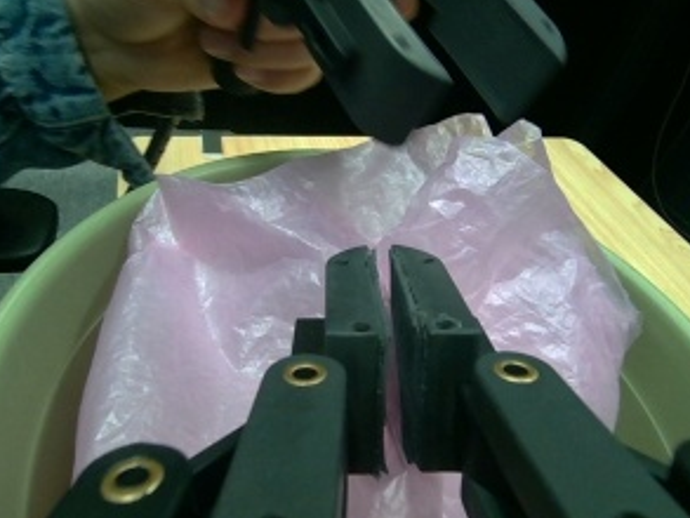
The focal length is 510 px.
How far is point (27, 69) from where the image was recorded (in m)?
0.23

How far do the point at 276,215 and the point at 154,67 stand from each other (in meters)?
0.12

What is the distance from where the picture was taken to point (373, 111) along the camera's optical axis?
0.455 ft

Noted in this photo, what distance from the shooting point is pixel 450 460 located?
3.10 inches

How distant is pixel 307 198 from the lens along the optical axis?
16.5 centimetres

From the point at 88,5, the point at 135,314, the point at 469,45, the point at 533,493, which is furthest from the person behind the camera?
the point at 88,5

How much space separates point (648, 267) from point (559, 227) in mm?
449

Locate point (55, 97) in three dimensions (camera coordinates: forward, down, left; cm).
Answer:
(23.2, -7.5, 13.4)

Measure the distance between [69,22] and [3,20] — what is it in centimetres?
3.0

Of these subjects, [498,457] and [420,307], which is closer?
[498,457]

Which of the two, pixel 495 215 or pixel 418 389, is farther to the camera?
pixel 495 215

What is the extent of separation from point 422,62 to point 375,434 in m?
0.09

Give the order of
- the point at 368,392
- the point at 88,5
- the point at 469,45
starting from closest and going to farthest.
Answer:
the point at 368,392 < the point at 469,45 < the point at 88,5

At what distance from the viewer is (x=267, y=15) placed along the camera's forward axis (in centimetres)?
17.5

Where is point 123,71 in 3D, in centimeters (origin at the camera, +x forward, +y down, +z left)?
(22.9, -8.5, 10.1)

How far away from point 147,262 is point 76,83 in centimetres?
13.1

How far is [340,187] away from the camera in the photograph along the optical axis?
166mm

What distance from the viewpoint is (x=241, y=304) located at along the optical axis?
14.7 cm

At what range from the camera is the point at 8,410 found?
0.13 metres

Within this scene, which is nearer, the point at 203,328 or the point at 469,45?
the point at 203,328

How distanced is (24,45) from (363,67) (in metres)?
0.17

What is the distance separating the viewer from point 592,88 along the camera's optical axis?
4.988ft

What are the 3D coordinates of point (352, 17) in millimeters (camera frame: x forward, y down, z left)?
(135, -64, -2)
